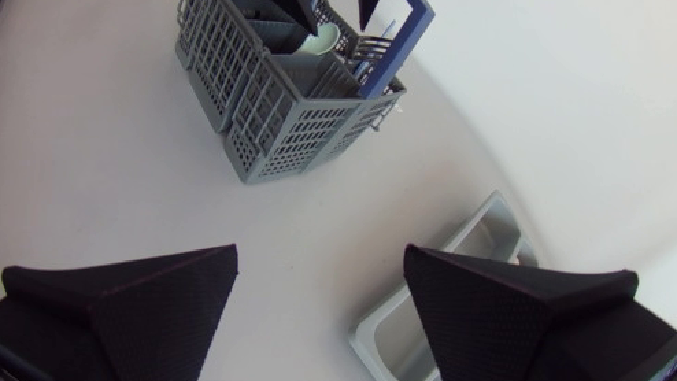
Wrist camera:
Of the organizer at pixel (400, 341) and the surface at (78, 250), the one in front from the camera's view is the surface at (78, 250).
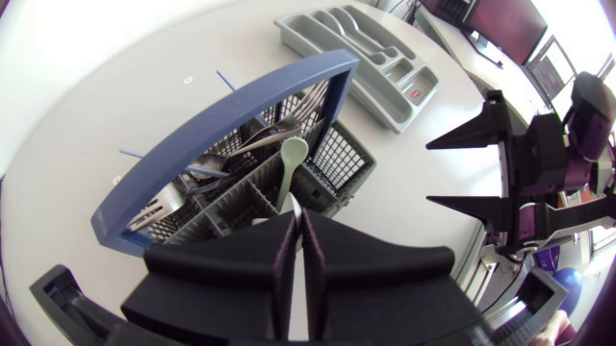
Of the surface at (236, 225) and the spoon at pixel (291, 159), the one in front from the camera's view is the spoon at pixel (291, 159).
